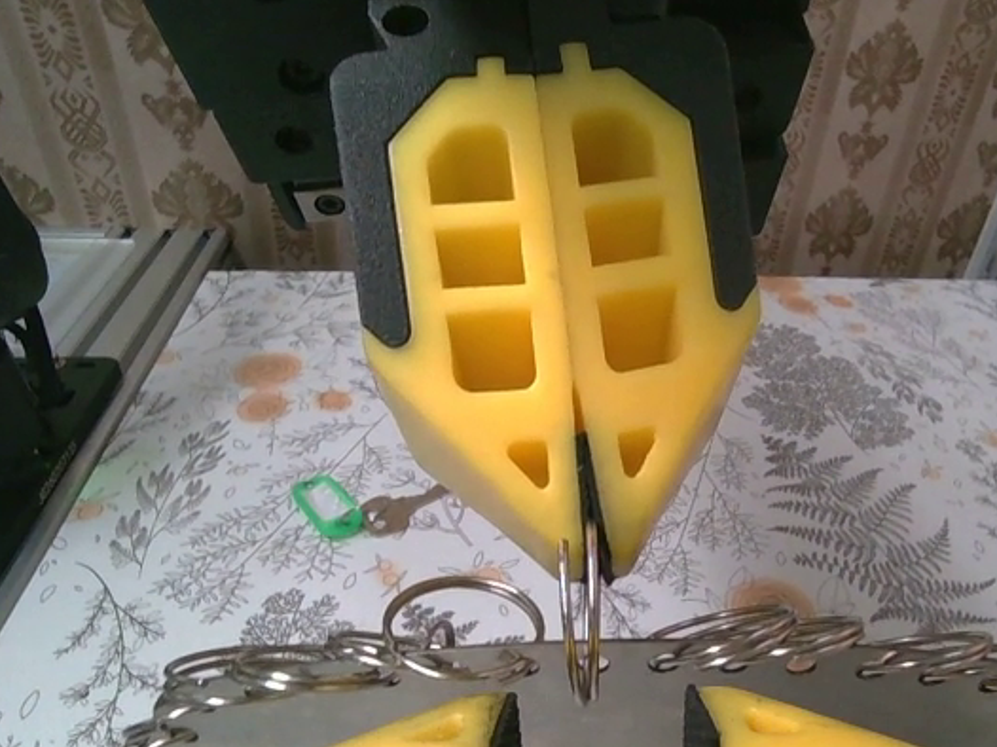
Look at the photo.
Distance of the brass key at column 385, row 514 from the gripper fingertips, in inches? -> 11.4
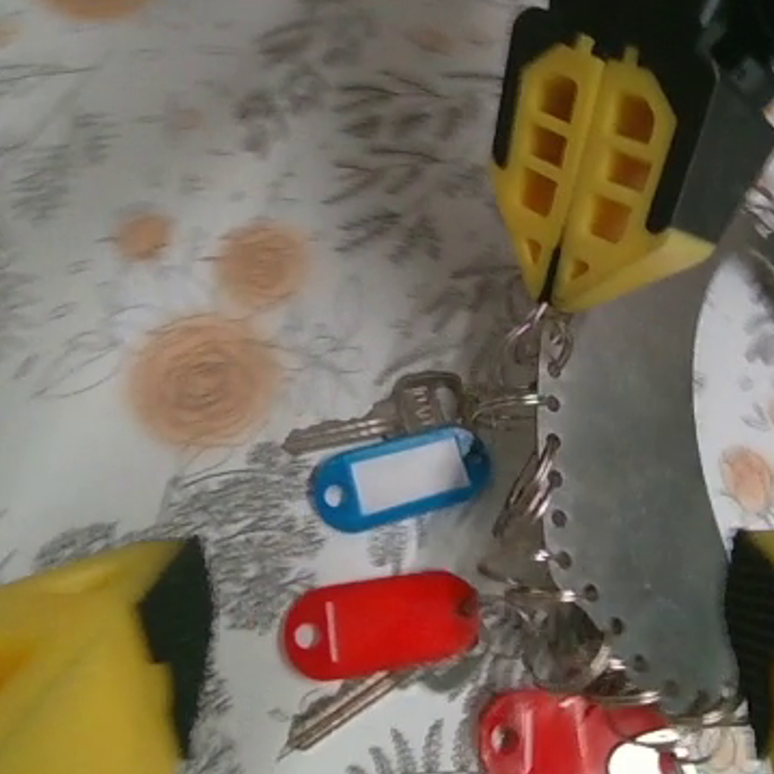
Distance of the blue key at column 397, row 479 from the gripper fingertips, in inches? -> 5.5
